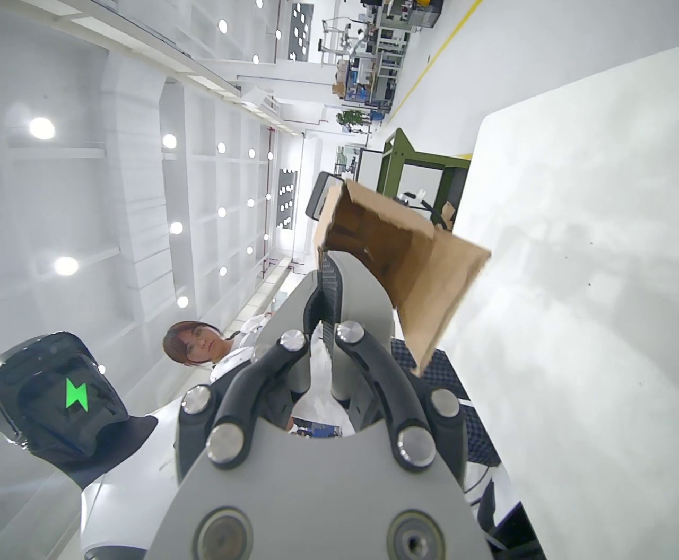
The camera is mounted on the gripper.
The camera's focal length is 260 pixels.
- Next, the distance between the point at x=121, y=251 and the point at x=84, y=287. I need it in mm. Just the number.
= 737
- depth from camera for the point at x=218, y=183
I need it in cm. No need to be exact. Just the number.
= 537
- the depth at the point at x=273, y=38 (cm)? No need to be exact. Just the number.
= 542
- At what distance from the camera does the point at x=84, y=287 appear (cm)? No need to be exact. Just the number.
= 342
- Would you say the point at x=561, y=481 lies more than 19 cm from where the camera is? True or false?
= true
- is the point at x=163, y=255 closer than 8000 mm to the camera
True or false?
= true
